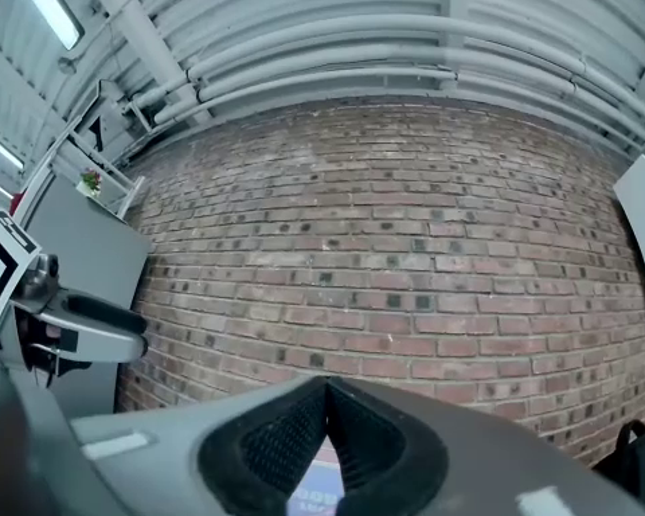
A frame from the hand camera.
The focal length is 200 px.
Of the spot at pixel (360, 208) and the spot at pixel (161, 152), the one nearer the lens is the spot at pixel (360, 208).
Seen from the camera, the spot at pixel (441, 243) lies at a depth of five hundred sixty-eight millimetres.
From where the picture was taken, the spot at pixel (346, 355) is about four hundred ninety-two millimetres away.
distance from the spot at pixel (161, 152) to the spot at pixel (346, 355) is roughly two thousand forty millimetres
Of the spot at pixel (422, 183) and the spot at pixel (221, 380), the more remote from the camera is the spot at pixel (422, 183).
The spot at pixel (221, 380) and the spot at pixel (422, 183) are nine hundred fifty millimetres apart.
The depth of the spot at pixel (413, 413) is sixty millimetres.
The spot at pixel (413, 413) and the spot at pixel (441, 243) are six hundred fourteen millimetres apart.
